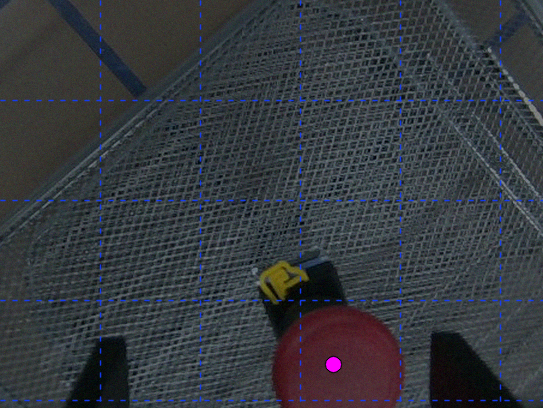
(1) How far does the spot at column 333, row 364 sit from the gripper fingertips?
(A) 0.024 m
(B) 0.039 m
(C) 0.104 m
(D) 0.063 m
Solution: (A) 0.024 m
